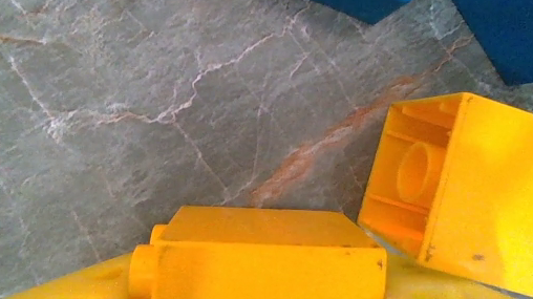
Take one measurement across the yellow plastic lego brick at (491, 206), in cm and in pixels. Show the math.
Actual size ≈ 3.1 cm
Edge pixels: (471, 278), (519, 110)
Size in pixels = √((519 - 471)² + (278 - 110)²) = 175 px
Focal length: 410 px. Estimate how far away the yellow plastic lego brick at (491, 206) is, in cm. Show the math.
Distance = focal length × actual size / size in pixels = 410 × 3.1 / 175 = 7.3 cm
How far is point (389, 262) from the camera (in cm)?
8.1
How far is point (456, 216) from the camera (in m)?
0.072
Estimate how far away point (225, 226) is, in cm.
7.9
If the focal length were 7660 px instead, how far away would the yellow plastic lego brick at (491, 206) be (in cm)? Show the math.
Distance = focal length × actual size / size in pixels = 7660 × 3.1 / 175 = 135.7 cm
